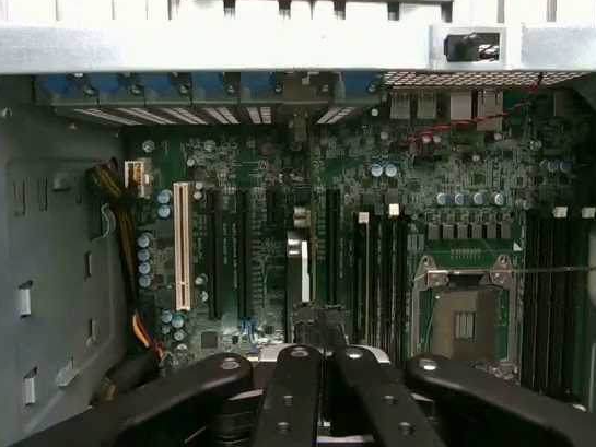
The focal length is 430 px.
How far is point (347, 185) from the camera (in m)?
0.30
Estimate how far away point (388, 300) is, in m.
0.30
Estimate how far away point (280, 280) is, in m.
0.30
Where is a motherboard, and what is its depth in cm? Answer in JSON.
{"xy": [396, 218], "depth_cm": 29.2}
